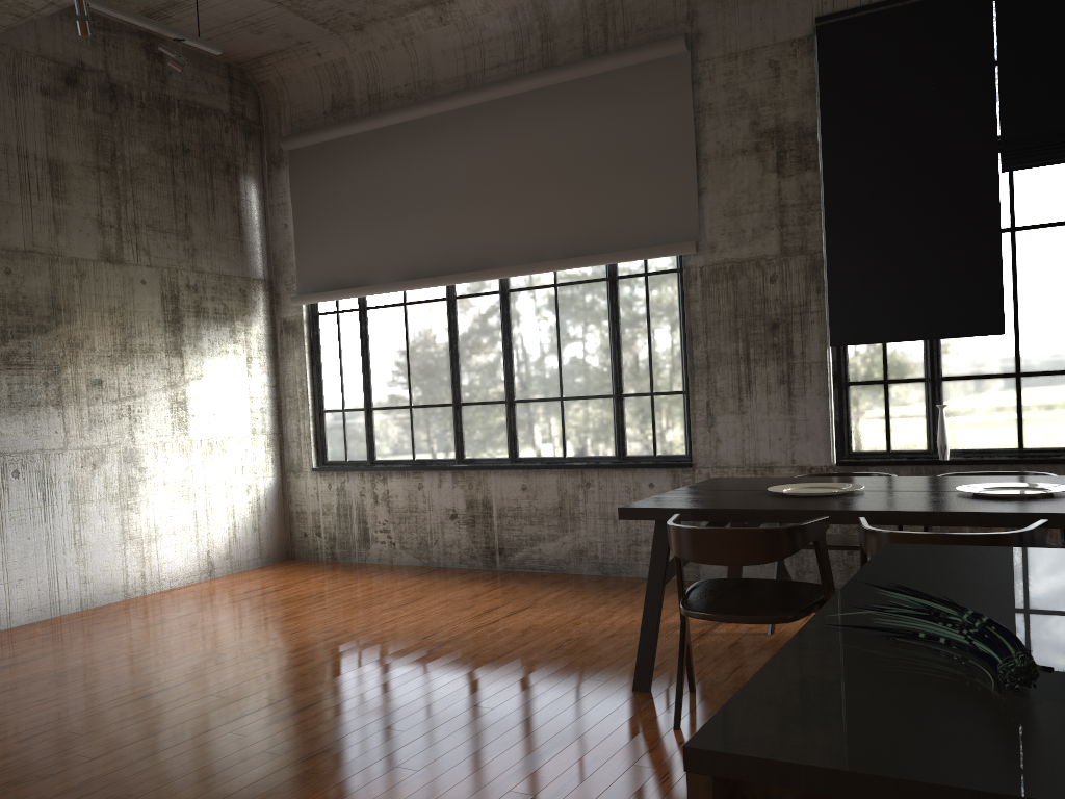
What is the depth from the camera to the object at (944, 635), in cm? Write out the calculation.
Edge pixels: (853, 610), (1035, 685)
Real size across the line of sight ~ 25.5 cm
Size in pixels = sqrt((1035 - 853)**2 + (685 - 610)**2) = 197 px
Focal length ~ 920 px
Distance from the camera = focal length * real size / size in pixels = 920 * 25.5 / 197 = 119.1 cm
